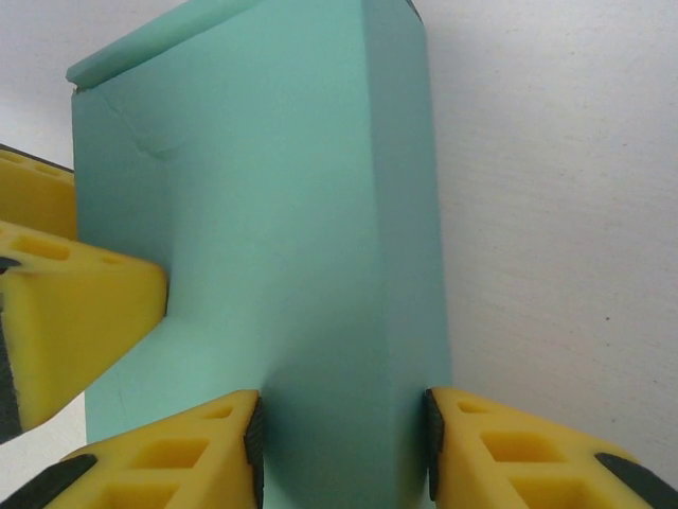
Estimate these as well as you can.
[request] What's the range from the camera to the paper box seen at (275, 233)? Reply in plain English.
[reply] Depth: 9.5 cm.
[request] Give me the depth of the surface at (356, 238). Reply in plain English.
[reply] Approximately 8.5 cm.
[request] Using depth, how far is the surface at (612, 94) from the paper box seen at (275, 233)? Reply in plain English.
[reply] Just about 8.0 cm.
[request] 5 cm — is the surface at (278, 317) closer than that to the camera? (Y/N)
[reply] N
